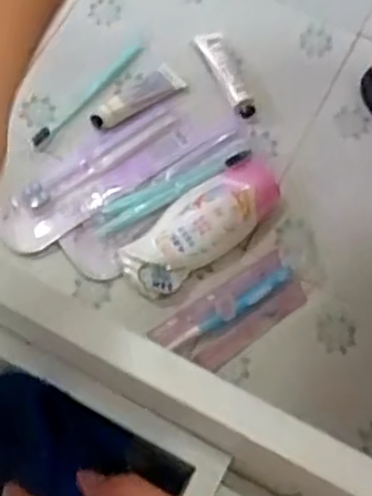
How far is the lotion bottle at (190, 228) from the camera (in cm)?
72.7
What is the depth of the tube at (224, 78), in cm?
79.9
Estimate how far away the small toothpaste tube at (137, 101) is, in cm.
78.8
